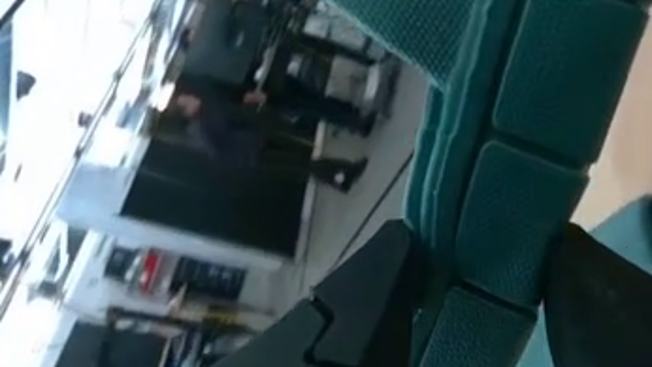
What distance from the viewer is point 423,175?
98 millimetres

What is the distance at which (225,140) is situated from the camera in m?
4.472

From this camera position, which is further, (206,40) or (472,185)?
(206,40)

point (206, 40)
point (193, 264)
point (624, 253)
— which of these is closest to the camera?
point (624, 253)

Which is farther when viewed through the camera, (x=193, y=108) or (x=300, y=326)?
(x=193, y=108)

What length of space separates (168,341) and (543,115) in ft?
10.322

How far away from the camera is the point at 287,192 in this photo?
5.014 metres

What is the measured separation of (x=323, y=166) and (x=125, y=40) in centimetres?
170.5

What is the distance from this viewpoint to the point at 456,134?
0.298 feet

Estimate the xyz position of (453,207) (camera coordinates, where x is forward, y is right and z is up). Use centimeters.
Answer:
(9.4, 2.0, -0.4)

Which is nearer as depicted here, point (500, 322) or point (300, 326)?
point (300, 326)

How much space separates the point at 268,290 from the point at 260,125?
4.674ft

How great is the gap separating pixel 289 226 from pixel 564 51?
16.319 feet

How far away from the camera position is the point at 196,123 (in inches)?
173.88

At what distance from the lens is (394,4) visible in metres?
0.093

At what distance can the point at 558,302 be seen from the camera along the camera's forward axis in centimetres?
8.7

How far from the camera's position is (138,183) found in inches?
192.29

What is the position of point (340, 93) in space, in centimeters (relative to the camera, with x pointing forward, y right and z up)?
(474.9, 12.1, 70.4)

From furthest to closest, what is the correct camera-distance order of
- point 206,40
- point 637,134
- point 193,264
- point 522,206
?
point 193,264 → point 206,40 → point 637,134 → point 522,206

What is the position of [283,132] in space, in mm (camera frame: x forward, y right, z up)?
(4492, -289, 371)

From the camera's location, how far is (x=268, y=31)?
170.51 inches

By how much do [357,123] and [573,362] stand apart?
15.264 feet

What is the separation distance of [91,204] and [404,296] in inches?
198.74
